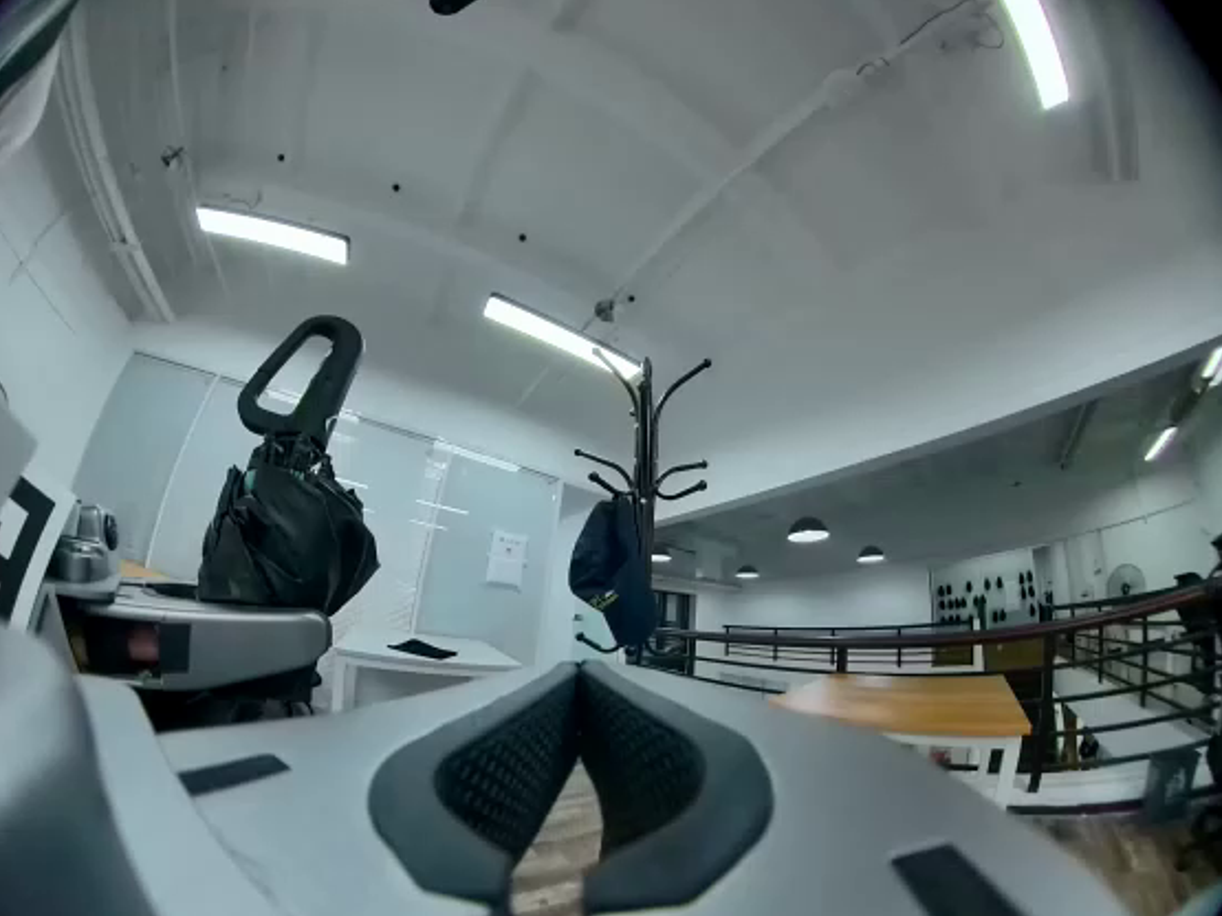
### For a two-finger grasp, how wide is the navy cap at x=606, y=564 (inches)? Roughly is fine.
roughly 6 inches

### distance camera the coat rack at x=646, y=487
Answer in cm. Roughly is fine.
Looks like 75 centimetres.

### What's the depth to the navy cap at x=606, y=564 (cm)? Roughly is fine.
Its depth is about 65 centimetres.

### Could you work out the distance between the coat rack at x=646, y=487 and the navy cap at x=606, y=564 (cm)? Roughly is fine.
21 centimetres

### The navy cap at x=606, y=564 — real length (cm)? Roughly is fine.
29 centimetres, roughly.

